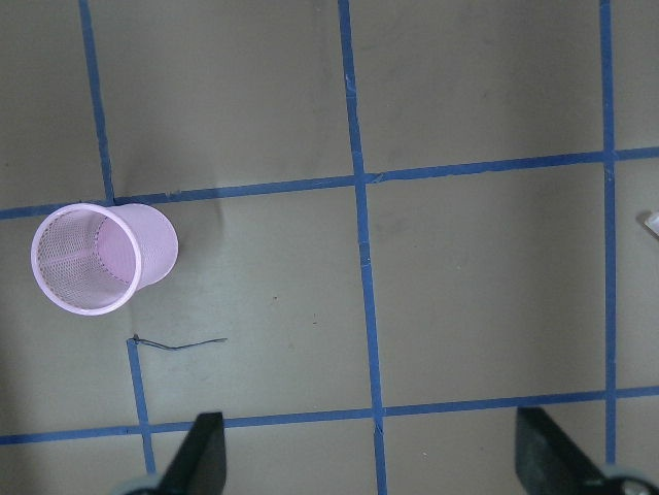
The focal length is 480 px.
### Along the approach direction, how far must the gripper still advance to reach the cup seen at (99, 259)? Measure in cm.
30.8 centimeters.

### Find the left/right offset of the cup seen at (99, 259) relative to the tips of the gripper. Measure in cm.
23.9 centimeters left.

